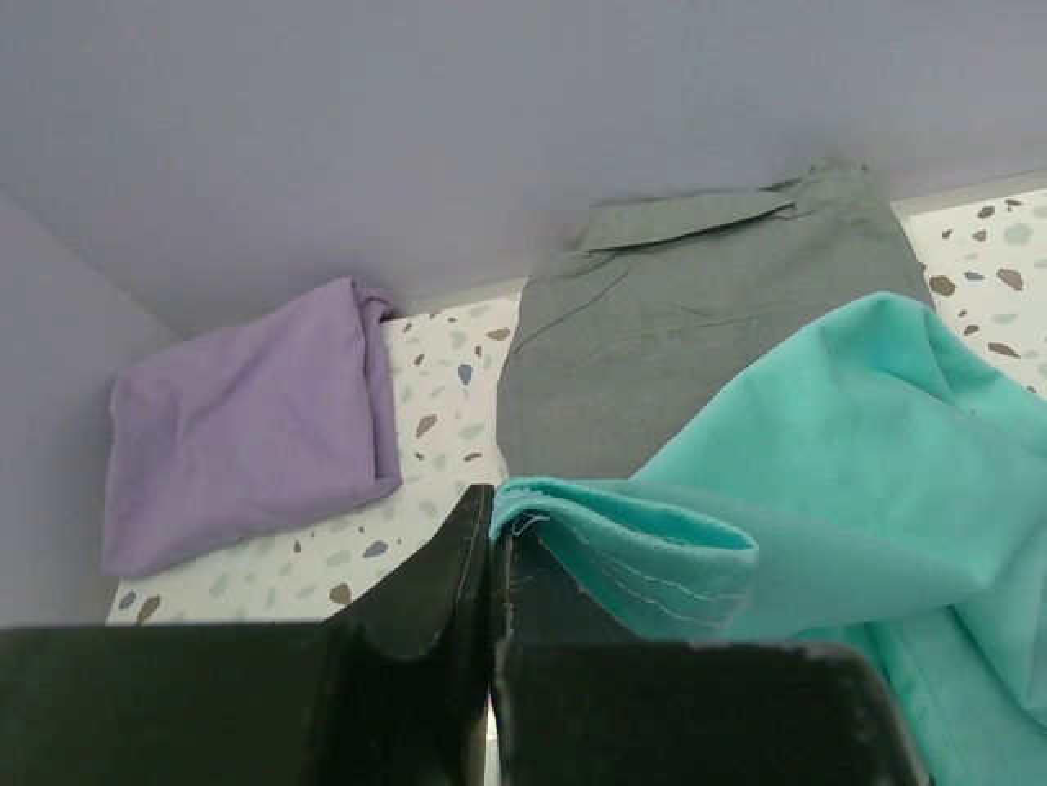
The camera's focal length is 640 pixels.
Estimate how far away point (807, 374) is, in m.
0.29
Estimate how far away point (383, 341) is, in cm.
56.2
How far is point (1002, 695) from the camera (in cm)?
28.7
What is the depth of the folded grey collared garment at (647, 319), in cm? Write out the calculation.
True size ≈ 31.2 cm
Edges: (497, 405), (880, 188)
Size in pixels = sqrt((880 - 497)^2 + (405 - 188)^2) = 440 px
Distance from the camera = focal length * true size / size in pixels = 640 * 31.2 / 440 = 45.4 cm
